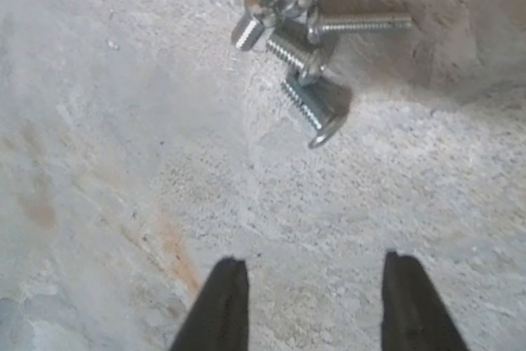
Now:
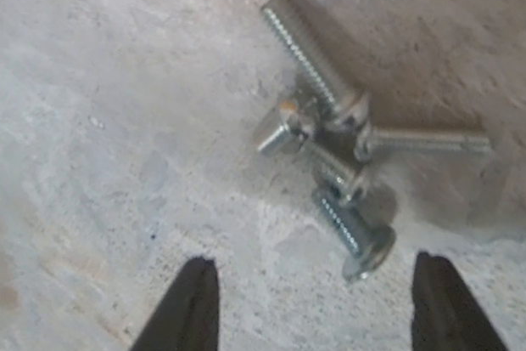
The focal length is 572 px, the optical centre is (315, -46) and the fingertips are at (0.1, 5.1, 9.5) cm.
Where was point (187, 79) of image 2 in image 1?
out of view
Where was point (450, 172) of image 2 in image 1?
[389, 55]
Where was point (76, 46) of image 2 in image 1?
out of view
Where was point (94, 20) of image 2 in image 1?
out of view
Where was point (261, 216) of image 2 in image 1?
[245, 114]
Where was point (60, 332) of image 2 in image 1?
[91, 246]
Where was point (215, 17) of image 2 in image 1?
out of view
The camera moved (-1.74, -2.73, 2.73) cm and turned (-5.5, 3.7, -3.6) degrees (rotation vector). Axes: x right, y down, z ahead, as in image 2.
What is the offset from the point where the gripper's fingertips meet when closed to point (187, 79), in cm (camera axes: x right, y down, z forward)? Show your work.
Same point in image 1: out of view, so can't triangulate
Depth ≈ 10.7 cm
Right of the camera = (x − centre x) × depth ÷ focal length = (187 − 315) × 10.7 ÷ 572 = -2.4 cm
Down from the camera = (y − centre y) × depth ÷ focal length = (79 − (-46)) × 10.7 ÷ 572 = 2.3 cm
Offset = (right, down, depth) − fingertips = (-2.4, 2.3, 10.7) − (0.1, 5.1, 9.5) = (-2.5, -2.8, 1.2) cm
Between the fingers? no
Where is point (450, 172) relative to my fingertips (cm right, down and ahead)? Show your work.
Same point in image 1: (389, 55)
Lens distortion: small
Corrected for the turn = (389, 55) rotated by (5.5, -3.7, 3.6) degrees = (346, 2)
Disparity in y = 2 − 172 = -170 px
Pixels from centre = 2 − (-46) = 48 px
Depth = (focal length × move down − pixels from centre × move ahead) ÷ disparity = (572 × (-2.73) − 48 × 2.73) ÷ (-170) = (-1561.56 − 131.04) ÷ (-170) = -1692.6 ÷ (-170) = 10.0 cm
Right of the camera ≈ 2.3 cm
Down from the camera ≈ 3.5 cm
Offset = (right, down, depth) − fingertips = (2.3, 3.5, 10.0) − (0.1, 5.1, 9.5) = (2.2, -1.6, 0.5) cm
Between the fingers? maybe
